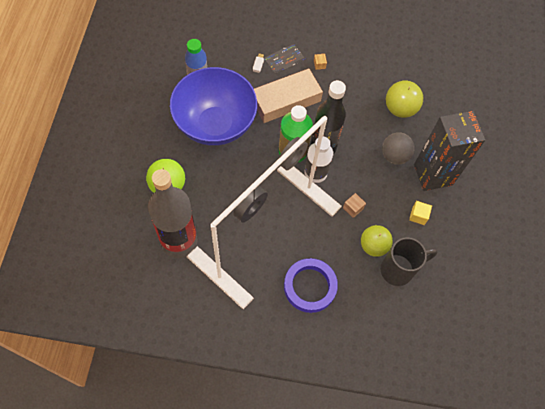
closest to cam between the bottle at 172,217 and point 48,125?
The bottle at 172,217.

depth check: point 312,389 vs the card at 284,58, which is farther
Point 312,389.

How far into the scene is the block at 319,62, counting from the camera, in meters?
Approx. 1.4 m.

Compare point 461,9 with point 30,260: which one is closer to the camera?
Point 30,260.

Tell me if point 291,137 is nearer to the camera than 2.1 m. Write 1 for yes and 0 for no.
1

What is the distance between the camera and point 326,203, in meters?
Approx. 1.3 m.

What is the distance between point 30,260 and the bottle at 172,217, measured point to point, in meters?
Approx. 0.4 m.

At what distance from the camera does point 239,289 appear, in meters?
Approx. 1.2 m.

